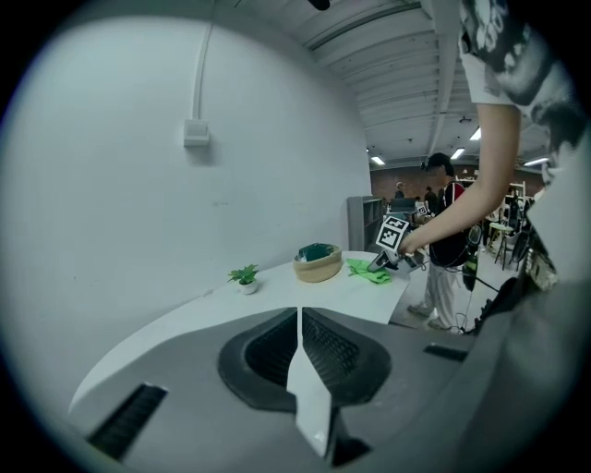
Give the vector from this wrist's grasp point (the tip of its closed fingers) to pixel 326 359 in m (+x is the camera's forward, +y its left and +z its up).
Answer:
(-0.045, -0.009, -0.019)

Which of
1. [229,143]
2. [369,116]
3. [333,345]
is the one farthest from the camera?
[369,116]

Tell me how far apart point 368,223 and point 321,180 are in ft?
2.448

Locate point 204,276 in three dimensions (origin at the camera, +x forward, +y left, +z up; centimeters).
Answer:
(48.5, 37.2, -16.0)

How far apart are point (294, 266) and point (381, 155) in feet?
17.829

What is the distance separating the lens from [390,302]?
333 mm

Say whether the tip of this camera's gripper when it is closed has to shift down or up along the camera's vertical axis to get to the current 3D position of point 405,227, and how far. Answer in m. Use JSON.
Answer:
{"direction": "up", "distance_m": 0.079}

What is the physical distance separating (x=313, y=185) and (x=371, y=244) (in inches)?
40.16

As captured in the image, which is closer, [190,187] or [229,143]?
[190,187]

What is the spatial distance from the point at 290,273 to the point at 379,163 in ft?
17.924

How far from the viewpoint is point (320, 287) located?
477 millimetres

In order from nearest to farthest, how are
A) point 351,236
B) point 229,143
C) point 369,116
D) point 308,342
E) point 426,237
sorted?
point 308,342 < point 426,237 < point 229,143 < point 351,236 < point 369,116

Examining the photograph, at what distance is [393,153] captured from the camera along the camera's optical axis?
3.802 m

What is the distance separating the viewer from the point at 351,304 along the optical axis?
0.365 m

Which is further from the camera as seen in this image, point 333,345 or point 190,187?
point 190,187

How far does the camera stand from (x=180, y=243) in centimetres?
42.1

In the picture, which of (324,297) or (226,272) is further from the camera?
(226,272)

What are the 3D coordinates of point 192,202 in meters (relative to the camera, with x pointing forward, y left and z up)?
(0.444, 0.396, 0.129)

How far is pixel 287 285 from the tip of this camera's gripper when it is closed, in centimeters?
43.4

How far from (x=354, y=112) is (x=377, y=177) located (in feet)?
11.872

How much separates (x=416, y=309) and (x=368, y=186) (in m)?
1.682

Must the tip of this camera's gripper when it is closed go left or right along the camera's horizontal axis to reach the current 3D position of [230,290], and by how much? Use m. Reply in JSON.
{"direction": "left", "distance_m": 0.283}

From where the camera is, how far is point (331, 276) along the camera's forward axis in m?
0.533

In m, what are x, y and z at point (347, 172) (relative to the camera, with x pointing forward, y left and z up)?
(1.293, -0.508, 0.657)

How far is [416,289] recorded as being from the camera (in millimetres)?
1448

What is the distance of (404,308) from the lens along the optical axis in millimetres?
1242

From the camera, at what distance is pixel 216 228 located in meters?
0.516
